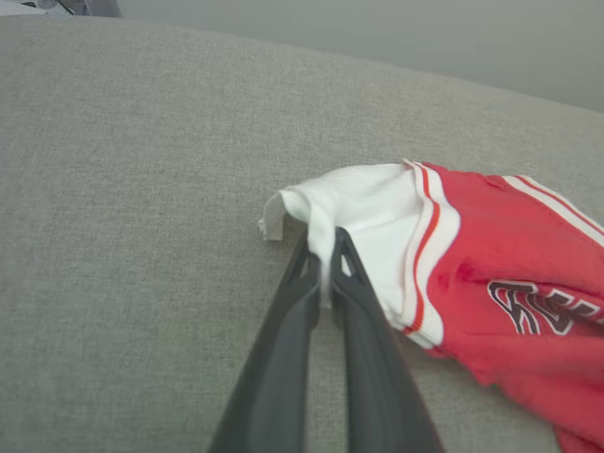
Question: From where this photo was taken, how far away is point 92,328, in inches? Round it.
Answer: 6

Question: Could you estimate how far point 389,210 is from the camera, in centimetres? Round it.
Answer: 16

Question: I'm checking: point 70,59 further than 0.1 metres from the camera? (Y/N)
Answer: Y

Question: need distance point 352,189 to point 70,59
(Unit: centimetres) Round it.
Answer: 24

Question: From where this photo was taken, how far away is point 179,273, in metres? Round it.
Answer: 0.17

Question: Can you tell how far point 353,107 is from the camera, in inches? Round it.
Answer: 10

